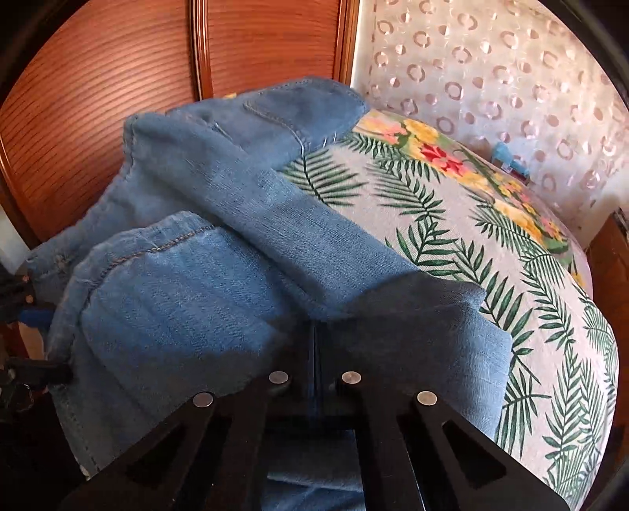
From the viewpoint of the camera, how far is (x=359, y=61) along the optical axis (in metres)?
1.507

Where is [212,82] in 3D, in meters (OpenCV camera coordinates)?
(-0.304, -0.573, 0.545)

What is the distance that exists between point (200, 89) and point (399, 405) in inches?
32.28

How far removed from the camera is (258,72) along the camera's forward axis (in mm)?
634

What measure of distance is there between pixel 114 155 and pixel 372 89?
1.998m

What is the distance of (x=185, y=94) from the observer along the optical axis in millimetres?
518

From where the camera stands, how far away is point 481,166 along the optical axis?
91.4cm

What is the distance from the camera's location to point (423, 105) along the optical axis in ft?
4.772

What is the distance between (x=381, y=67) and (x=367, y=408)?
2.244m

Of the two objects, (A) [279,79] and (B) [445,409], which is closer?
(B) [445,409]

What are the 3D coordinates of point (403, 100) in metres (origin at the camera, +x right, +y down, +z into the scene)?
(0.731, -1.361, 1.537)

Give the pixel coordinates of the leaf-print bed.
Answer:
[464, 220]

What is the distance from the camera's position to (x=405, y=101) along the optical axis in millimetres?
1530

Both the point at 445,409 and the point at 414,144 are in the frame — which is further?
the point at 414,144

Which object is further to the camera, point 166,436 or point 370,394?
point 370,394

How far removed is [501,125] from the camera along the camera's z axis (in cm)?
112.2

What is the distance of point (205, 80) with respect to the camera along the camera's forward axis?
0.518 meters

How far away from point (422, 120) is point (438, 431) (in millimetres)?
2116
